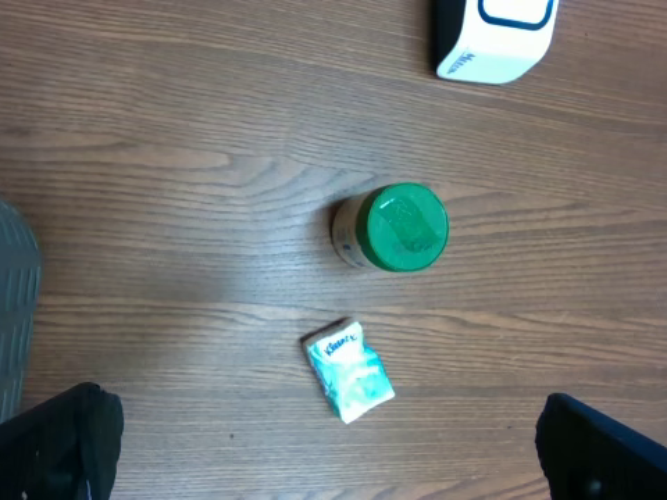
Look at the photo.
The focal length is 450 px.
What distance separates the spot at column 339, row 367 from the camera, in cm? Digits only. 36.7
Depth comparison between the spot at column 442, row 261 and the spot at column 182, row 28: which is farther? spot at column 442, row 261
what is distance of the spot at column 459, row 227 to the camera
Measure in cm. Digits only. 43.7
